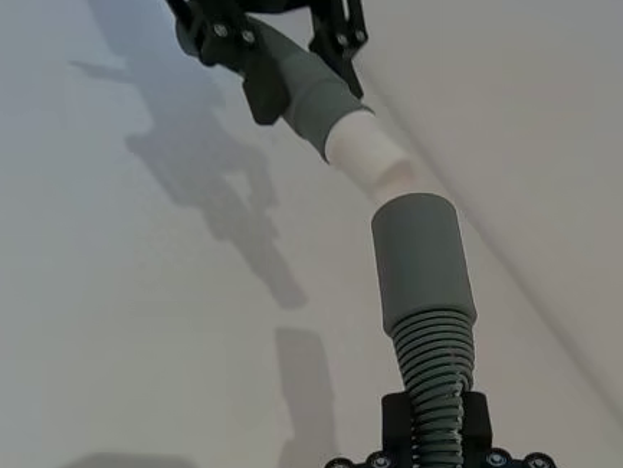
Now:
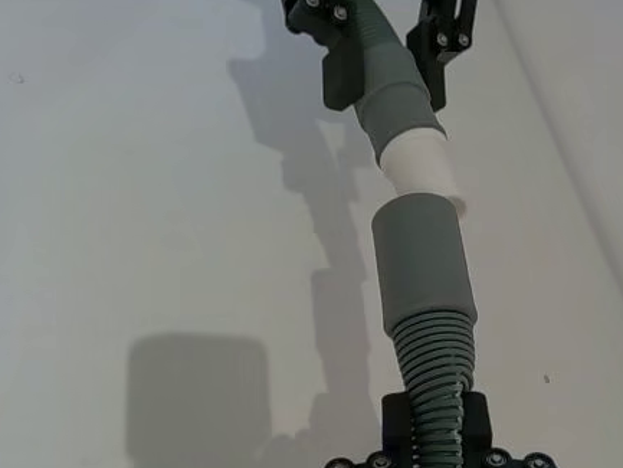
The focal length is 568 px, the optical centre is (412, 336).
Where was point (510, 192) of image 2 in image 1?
hidden
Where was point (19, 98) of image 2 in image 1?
out of view
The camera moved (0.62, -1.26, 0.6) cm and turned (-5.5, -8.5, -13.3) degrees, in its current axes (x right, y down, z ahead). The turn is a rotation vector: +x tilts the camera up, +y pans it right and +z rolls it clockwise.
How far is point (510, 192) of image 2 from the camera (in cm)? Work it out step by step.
Match in image 1: hidden, so can't triangulate
Estimated depth ≈ 44.6 cm
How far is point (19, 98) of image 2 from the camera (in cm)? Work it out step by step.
Match in image 1: out of view, so can't triangulate
Estimated depth ≈ 26.8 cm
